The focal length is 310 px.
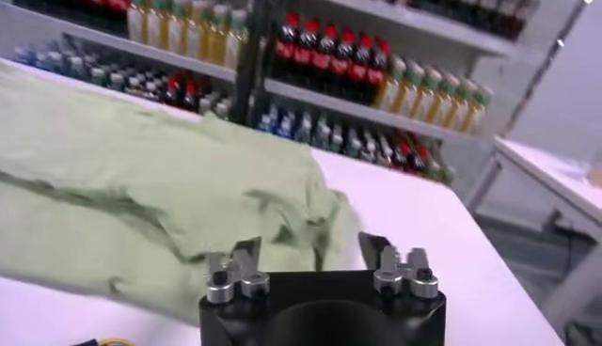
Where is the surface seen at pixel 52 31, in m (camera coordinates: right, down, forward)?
(-1.107, -0.637, 1.357)

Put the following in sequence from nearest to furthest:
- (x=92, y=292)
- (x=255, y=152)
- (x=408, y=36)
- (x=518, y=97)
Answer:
(x=92, y=292), (x=255, y=152), (x=518, y=97), (x=408, y=36)

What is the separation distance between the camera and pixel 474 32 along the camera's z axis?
3.577 ft

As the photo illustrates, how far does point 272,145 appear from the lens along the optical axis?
0.488m

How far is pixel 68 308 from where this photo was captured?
0.678ft

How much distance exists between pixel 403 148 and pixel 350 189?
0.900 meters

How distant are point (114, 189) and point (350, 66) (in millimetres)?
1027

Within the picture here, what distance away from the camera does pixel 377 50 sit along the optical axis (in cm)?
115.0

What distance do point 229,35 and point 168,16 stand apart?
0.235 meters

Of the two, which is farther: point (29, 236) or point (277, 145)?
point (277, 145)

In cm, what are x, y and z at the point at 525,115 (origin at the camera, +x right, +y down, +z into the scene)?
(121.5, -33.9, 170.1)

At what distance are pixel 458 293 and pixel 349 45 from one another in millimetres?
1021

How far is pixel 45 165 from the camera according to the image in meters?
0.315

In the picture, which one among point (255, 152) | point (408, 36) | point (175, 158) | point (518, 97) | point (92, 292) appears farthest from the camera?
point (408, 36)

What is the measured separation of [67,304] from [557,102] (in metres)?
2.165

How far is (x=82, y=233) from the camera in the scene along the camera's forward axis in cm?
25.9

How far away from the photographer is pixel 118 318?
0.210m

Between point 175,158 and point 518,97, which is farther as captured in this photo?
point 518,97

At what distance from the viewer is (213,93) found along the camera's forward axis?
4.403 feet

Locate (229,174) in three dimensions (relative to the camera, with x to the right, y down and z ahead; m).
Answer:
(-0.092, -0.003, 0.380)

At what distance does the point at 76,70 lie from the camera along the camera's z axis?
1.204 meters

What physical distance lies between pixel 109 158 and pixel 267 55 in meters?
0.892

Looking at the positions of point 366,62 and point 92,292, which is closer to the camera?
point 92,292
